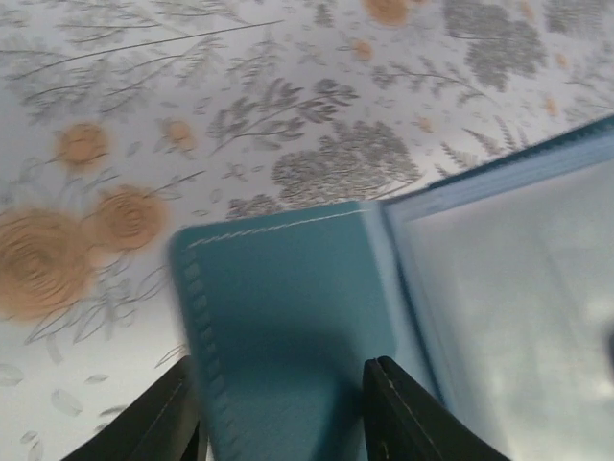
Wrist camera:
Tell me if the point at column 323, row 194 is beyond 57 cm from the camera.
No.
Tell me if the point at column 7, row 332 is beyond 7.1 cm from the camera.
Yes.
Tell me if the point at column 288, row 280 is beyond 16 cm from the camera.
No.
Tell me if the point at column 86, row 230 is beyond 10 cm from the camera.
Yes.
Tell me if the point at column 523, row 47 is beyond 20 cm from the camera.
Yes.
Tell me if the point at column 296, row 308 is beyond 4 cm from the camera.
Yes.
